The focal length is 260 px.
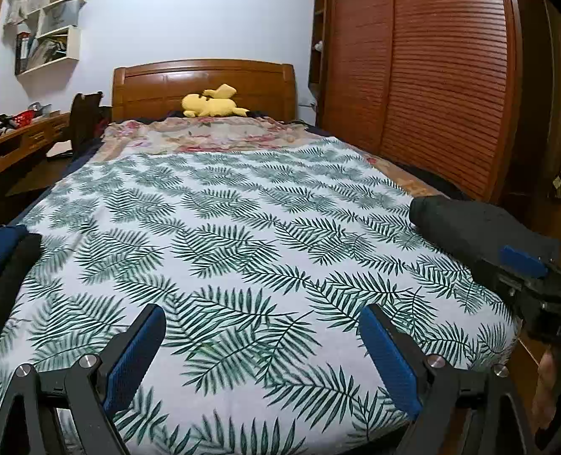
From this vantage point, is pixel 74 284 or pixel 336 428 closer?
pixel 336 428

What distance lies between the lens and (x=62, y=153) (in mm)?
950

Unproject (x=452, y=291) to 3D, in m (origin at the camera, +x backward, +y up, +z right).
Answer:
(-0.311, -0.090, 0.253)

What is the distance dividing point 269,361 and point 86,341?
0.19 metres

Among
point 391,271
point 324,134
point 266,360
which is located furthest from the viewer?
point 324,134

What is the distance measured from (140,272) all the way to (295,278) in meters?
0.21

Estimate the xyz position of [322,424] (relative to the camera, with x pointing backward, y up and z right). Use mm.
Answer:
(-172, -166, 39)

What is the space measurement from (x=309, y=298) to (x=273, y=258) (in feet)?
0.30

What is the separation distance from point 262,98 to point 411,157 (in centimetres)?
109.7

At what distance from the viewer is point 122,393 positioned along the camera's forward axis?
0.06 meters

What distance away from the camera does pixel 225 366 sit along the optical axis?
0.21m

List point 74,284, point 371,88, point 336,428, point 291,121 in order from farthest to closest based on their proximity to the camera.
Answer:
point 291,121 > point 371,88 > point 74,284 > point 336,428

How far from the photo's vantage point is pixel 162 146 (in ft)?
3.15

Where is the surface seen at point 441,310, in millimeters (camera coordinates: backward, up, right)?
(-283, -106, 214)

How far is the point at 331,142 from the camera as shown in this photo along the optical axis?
946mm

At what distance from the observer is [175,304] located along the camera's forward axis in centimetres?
26.9

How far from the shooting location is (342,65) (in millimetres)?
1218

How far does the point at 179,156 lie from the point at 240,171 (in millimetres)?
256

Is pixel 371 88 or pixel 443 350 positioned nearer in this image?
pixel 443 350

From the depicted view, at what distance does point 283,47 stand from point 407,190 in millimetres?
1495

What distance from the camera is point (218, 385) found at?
0.19m

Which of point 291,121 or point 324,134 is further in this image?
point 291,121

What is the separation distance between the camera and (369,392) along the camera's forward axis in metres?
0.20
